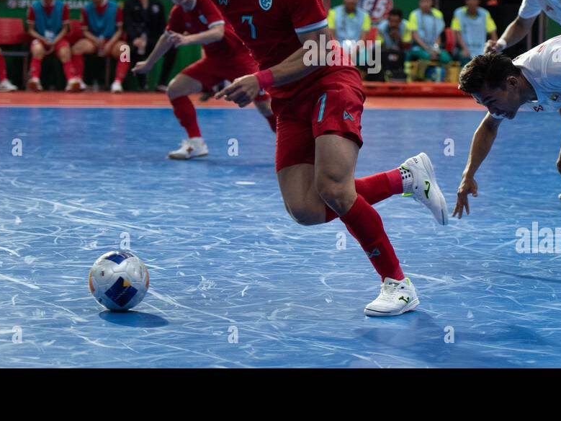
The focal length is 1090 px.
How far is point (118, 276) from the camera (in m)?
4.785
